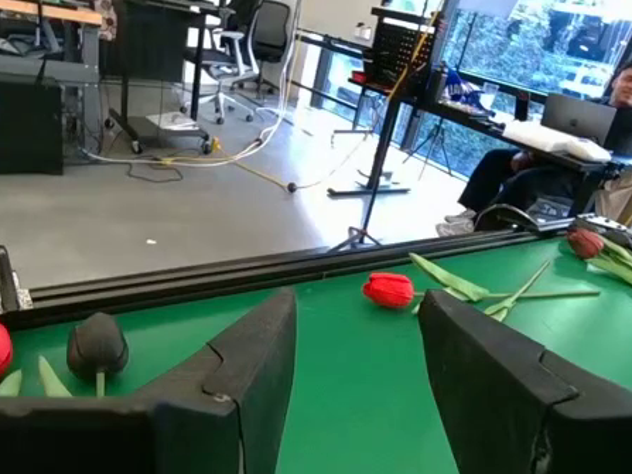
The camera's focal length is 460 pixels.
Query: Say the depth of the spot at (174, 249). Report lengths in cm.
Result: 195.7 centimeters.
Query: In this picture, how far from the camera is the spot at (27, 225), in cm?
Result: 189.9 centimeters, roughly.
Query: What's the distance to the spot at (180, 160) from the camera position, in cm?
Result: Looks like 292.1 centimeters.
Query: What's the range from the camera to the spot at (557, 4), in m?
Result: Around 2.771 meters.
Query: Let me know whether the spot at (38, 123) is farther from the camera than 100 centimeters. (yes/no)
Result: yes
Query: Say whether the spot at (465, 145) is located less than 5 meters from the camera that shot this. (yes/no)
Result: yes
